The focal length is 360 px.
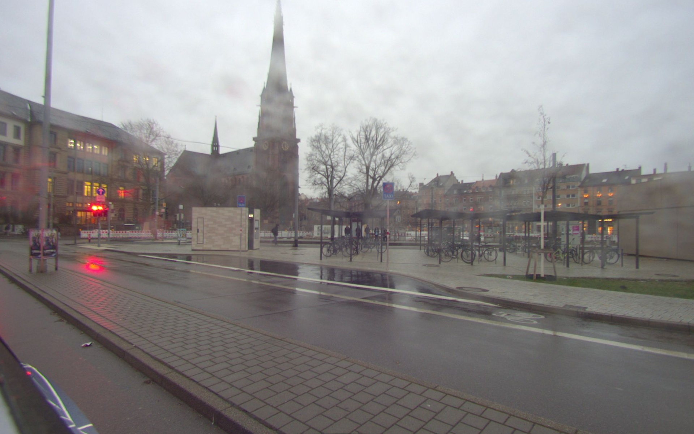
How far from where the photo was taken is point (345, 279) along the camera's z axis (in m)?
19.8

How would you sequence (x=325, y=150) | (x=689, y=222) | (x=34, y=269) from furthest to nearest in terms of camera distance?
(x=325, y=150) > (x=689, y=222) > (x=34, y=269)

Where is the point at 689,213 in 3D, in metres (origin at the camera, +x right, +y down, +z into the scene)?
(18.72, -0.12, 19.42)

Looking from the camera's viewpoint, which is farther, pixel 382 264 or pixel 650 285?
pixel 382 264

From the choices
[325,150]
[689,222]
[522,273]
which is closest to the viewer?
[522,273]

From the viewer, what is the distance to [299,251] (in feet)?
81.4

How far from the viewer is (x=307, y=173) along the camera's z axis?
6355 cm

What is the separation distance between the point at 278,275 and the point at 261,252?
12.9 metres

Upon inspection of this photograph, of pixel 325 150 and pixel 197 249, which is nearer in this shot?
pixel 197 249

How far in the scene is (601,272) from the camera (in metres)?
15.0

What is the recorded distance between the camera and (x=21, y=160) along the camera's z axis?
63265 mm

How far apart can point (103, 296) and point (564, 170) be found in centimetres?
1387

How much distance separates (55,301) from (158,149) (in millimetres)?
64629

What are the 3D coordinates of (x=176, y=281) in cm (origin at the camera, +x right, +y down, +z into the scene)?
(-466, 179, 1017)

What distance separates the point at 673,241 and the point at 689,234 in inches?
43.5

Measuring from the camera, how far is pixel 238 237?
76.3ft

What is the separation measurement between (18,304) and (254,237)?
18014mm

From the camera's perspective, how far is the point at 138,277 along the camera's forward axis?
10826 mm

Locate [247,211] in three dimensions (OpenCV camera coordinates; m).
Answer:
(-6.13, -0.29, 23.50)

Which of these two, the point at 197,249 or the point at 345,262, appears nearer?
the point at 345,262

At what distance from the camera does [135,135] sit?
64.1 meters

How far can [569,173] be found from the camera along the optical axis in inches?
470

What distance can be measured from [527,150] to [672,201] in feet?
47.1
